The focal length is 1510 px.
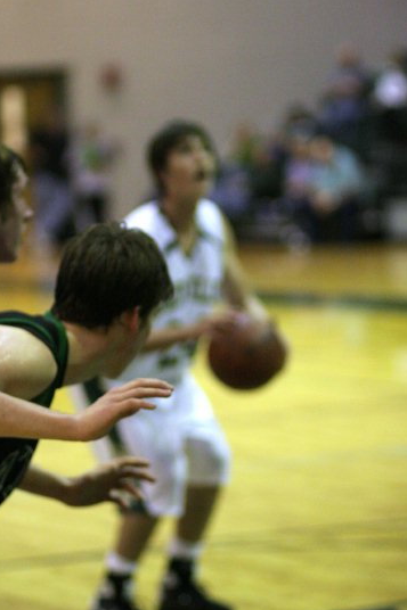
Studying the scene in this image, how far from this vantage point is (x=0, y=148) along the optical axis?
11.9ft

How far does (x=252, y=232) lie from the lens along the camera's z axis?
20291 mm

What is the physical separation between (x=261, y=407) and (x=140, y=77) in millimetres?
14084

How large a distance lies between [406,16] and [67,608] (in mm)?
20149

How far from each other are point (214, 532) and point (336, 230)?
13.5m

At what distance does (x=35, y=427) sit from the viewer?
265 cm

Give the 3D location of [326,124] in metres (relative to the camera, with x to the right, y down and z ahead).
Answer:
(1.70, -2.49, 20.86)

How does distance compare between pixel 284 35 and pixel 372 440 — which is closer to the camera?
pixel 372 440

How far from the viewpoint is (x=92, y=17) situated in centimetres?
2229

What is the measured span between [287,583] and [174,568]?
0.45m

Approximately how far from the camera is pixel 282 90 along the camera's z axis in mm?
23768

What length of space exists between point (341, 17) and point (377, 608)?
19.6m

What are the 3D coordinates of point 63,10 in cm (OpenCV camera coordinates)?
(-205, -430, 2205)

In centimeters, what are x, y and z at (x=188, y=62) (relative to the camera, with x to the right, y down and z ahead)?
(-23, -372, 2312)

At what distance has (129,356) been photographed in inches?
126

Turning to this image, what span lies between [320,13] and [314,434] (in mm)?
16362

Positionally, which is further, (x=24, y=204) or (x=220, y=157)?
(x=220, y=157)

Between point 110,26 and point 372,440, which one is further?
point 110,26

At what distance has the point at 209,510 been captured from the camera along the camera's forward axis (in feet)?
17.3

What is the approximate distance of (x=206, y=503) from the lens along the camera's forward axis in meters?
5.26

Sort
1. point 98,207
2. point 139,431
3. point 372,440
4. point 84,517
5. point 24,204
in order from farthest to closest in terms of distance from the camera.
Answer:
point 98,207, point 372,440, point 84,517, point 139,431, point 24,204

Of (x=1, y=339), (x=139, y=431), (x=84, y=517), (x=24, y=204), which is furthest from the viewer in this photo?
(x=84, y=517)

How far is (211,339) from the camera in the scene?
553cm
